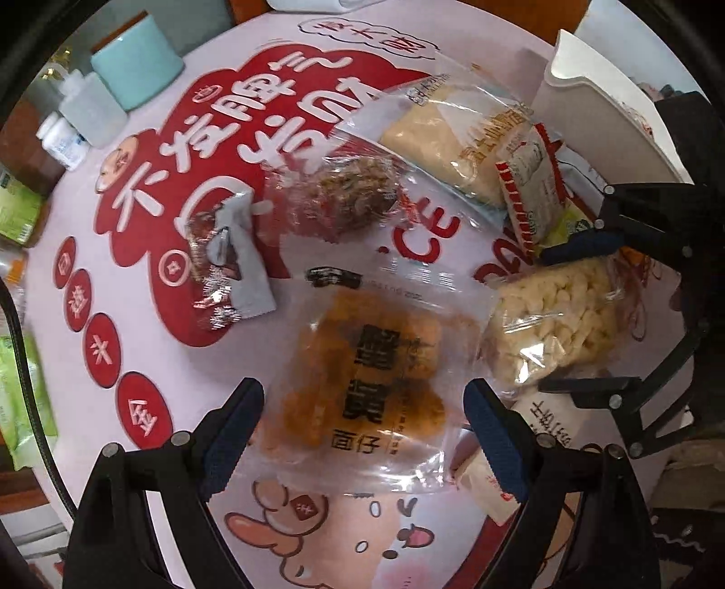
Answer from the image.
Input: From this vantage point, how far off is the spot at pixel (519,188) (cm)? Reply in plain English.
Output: Relative to the camera, the spot at pixel (519,188) sits at a depth of 13.4 cm.
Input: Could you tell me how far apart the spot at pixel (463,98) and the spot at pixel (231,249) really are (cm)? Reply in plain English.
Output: distance from the spot at pixel (463,98) to the spot at pixel (231,249) is roughly 19.8 cm
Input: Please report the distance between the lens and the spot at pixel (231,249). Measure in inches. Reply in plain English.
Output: The camera sees the spot at pixel (231,249) at a depth of 5.8 in.
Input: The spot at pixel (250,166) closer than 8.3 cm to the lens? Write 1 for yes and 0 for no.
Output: 0
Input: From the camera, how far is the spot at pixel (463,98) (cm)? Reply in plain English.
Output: The range from the camera to the spot at pixel (463,98) is 15.6 cm.
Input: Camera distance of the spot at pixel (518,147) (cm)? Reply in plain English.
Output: Seen from the camera, the spot at pixel (518,147) lies at a depth of 14.0 cm.
